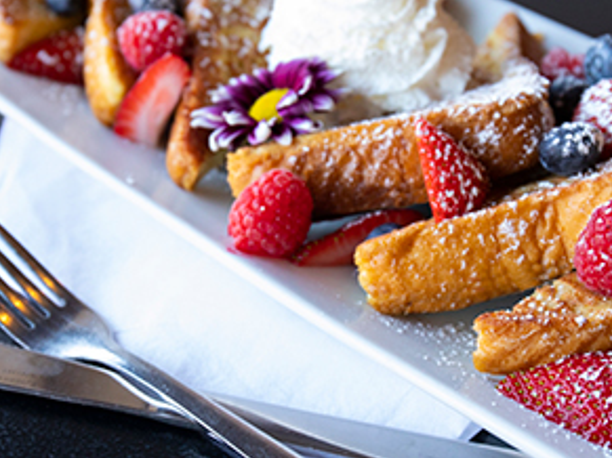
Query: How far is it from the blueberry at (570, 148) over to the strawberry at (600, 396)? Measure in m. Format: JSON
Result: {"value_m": 0.082}
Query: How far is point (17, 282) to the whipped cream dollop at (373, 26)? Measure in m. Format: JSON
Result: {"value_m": 0.132}
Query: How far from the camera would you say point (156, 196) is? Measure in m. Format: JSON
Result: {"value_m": 0.420}
